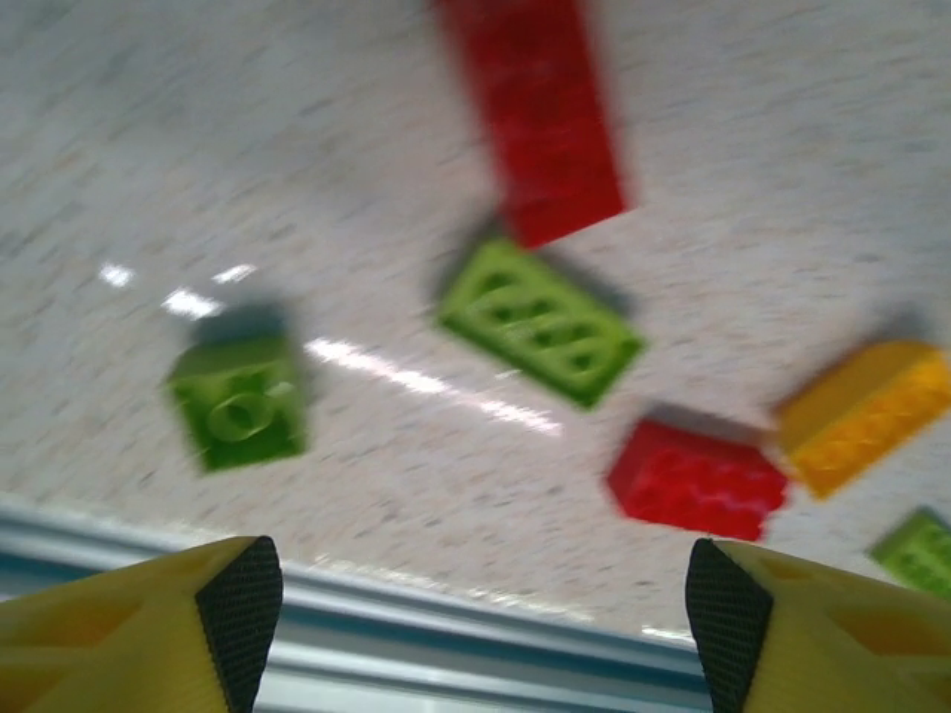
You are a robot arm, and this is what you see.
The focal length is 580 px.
- After a quarter turn clockwise, is the orange lego at (889, 389) below or above the small green brick at (235, 389)?
- below
- To get the small green brick at (235, 389) farther from the gripper, should someone slide it left or right in the camera image?
- left
- If the orange lego at (889, 389) were pushed directly away from the centre of the photo, which way would it move in the image, left or right?
- right
